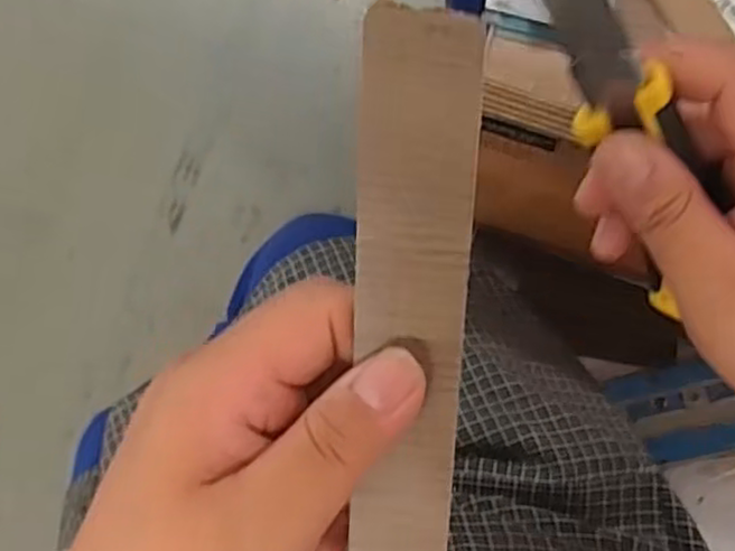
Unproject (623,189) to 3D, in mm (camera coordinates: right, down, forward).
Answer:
(79, -25, 231)

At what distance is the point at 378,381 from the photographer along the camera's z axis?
0.196 metres

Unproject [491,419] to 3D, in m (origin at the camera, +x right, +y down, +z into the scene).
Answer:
(0.081, 0.092, 0.477)

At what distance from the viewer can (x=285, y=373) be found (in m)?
0.202

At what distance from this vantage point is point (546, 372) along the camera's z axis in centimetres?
52.2

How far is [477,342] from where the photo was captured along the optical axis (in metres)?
0.528

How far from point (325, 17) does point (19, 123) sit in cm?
59.8

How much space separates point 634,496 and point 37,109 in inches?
56.83

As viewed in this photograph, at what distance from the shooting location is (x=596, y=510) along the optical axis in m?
0.449

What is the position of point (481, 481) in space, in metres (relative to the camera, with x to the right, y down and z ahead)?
(0.072, 0.127, 0.459)

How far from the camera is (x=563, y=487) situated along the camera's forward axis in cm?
44.9

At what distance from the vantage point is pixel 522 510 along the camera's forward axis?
433 millimetres

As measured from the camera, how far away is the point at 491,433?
0.470 metres

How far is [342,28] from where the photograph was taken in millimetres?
1530
